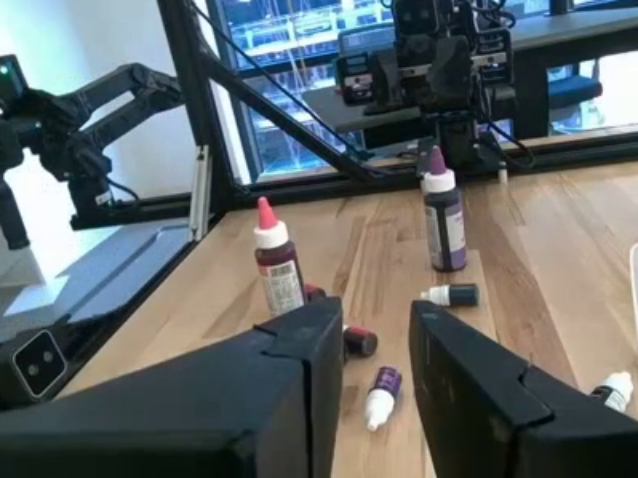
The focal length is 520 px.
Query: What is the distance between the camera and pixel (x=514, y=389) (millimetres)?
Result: 67 mm.
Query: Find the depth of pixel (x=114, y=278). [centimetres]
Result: 65.7 cm.
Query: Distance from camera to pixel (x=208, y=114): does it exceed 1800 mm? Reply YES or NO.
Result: NO.
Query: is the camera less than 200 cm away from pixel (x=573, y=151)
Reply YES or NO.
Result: YES.
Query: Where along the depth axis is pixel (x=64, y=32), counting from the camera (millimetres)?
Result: 2797 mm.
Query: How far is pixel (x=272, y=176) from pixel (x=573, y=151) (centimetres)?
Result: 46.1 cm.
